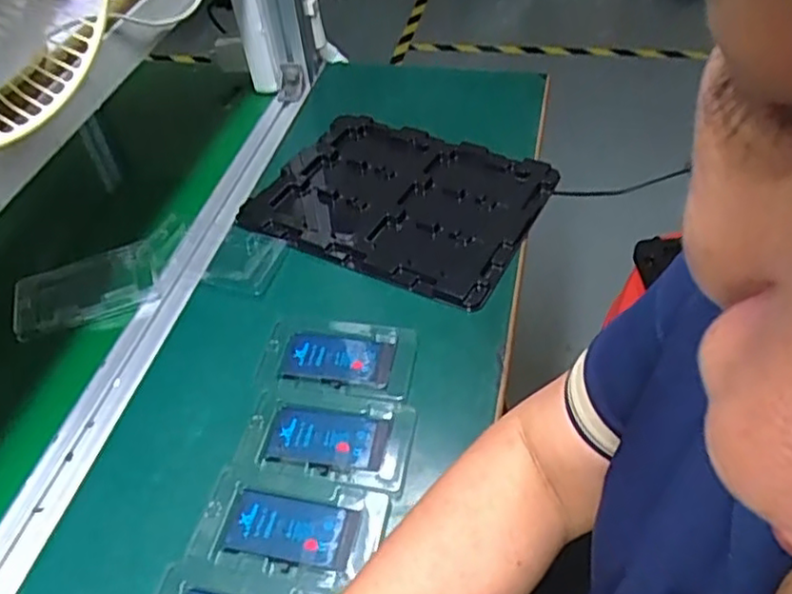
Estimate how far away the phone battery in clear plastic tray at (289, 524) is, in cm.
45.9
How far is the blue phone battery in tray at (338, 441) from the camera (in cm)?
50.6
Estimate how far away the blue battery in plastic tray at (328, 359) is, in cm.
55.8
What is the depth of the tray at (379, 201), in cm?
68.9
